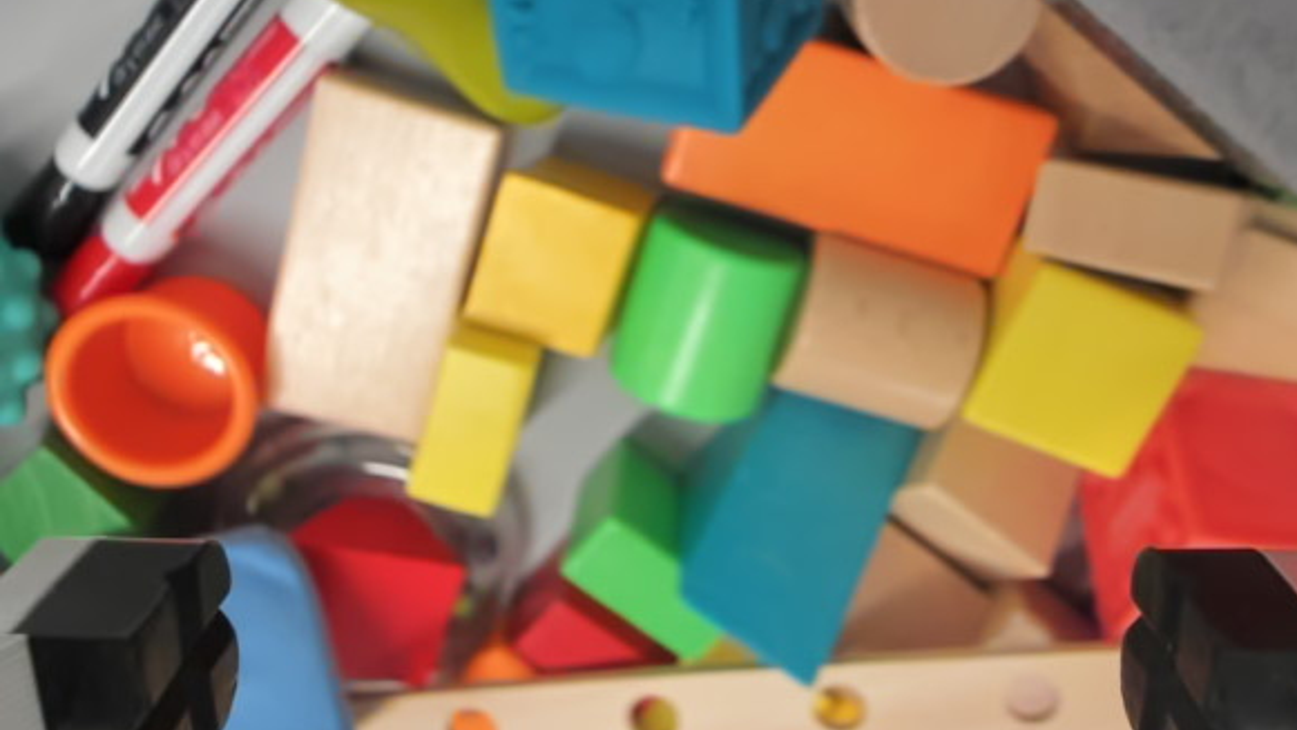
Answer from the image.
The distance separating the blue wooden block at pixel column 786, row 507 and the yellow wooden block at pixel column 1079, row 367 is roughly 83 millimeters.
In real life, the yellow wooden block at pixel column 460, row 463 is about 46 millimeters long.
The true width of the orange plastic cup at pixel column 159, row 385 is 50 millimeters.
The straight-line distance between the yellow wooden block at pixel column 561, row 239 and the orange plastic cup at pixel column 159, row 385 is 129 millimeters.
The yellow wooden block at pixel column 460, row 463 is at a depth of 282 millimeters.
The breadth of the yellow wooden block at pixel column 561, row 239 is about 34 millimeters.
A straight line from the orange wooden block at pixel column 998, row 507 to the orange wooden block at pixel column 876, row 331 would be 72 millimeters long.
